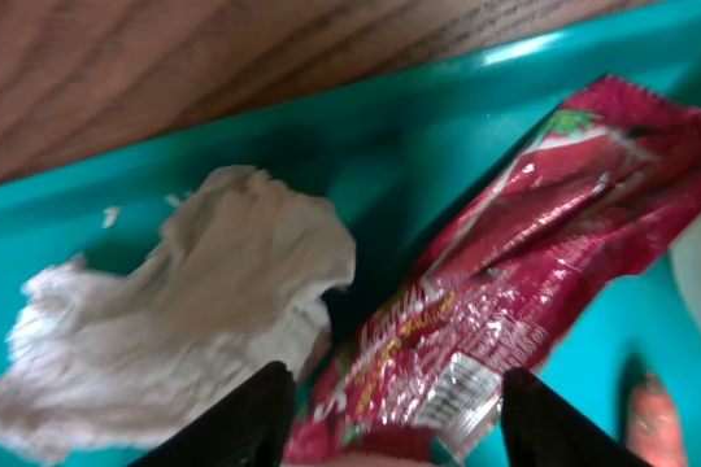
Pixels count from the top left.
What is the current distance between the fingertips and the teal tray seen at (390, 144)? 6.2 cm
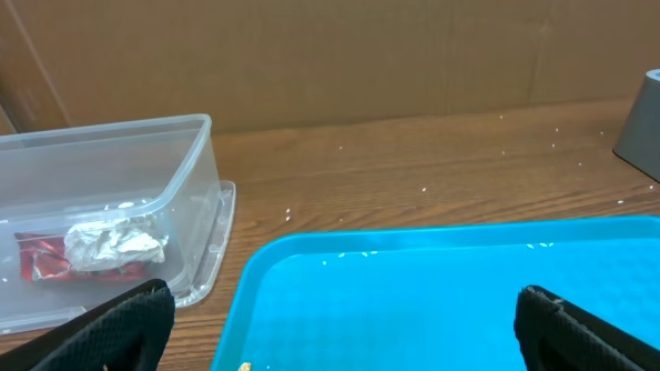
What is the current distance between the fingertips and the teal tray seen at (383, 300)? 21.4 cm
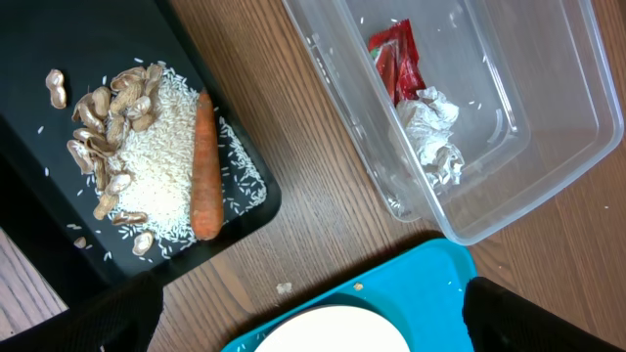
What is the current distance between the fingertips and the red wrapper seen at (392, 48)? 25.5 cm
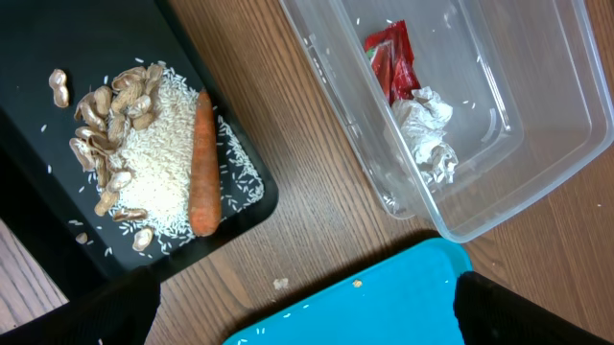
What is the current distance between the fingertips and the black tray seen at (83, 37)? 28.4 cm
